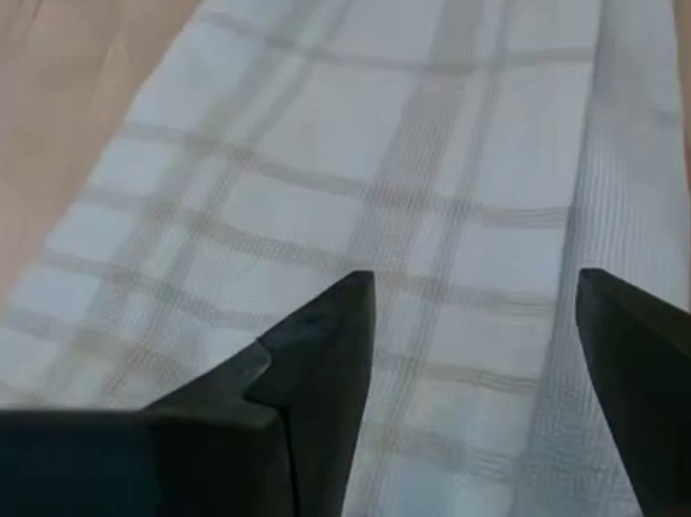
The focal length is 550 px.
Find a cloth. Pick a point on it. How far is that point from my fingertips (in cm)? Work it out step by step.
Where the fingertips would meet: pixel (478, 304), depth ≈ 10.9 cm
Cloth: pixel (377, 104), depth ≈ 21.0 cm
Ahead = object depth − fingertip depth = 21.0 − 10.9 = 10.1 cm
Right of the fingertips ≈ -2.8 cm
Down from the fingertips ≈ -5.8 cm
Total distance = √(ahead² + right² + down²) = √(10.1² + (-2.8)² + (-5.8)²) = 12.0 cm
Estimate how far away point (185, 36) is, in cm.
22.9
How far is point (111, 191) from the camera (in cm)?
19.6
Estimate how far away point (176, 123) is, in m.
0.209
